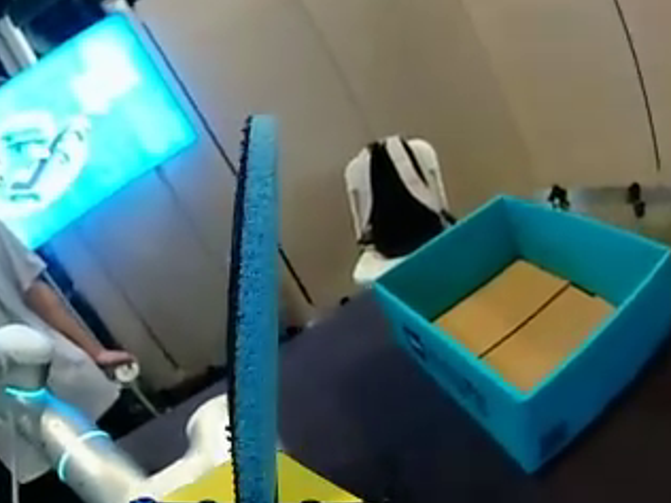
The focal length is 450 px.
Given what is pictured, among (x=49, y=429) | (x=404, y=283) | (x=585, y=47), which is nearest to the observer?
(x=49, y=429)

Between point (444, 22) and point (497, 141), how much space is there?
0.680 m

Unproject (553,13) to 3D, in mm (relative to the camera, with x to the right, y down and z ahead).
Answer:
(1066, -1124, 1721)

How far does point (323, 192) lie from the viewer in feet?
6.791

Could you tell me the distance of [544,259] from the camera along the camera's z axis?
736mm

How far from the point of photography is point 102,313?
6.519ft

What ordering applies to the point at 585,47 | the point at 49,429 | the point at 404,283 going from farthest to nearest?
the point at 585,47 > the point at 404,283 > the point at 49,429

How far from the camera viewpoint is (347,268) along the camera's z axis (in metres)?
2.235

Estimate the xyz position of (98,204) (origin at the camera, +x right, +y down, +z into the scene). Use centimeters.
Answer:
(-91.5, -20.0, 157.2)

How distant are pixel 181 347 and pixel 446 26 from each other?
6.922 feet

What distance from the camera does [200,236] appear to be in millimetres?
1977

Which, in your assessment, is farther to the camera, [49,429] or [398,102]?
[398,102]

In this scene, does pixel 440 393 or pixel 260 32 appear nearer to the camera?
pixel 440 393

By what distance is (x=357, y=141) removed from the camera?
2037 mm

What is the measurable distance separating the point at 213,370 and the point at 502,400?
2.032m

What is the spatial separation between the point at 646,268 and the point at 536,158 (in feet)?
6.794

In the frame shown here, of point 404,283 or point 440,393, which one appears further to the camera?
point 404,283

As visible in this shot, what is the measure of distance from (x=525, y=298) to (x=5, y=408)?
0.865m

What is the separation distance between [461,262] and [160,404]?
2012 millimetres

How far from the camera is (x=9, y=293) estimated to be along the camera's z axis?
92.1 cm

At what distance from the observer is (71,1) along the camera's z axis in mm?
4867

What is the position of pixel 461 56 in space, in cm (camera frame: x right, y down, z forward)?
(66.3, -98.3, 205.3)

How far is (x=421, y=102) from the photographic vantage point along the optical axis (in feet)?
6.781
